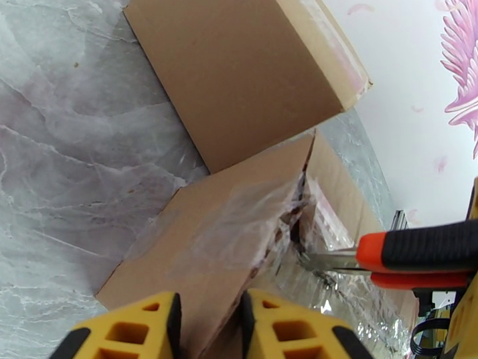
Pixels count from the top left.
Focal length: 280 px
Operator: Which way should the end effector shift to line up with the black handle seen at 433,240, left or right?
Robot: Right.
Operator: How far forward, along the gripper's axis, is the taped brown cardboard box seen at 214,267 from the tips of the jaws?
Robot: 0.026 metres.
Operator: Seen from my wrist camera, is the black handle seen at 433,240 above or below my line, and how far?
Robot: Up by 0.036 metres.
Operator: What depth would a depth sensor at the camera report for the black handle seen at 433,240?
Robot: 0.060 metres.
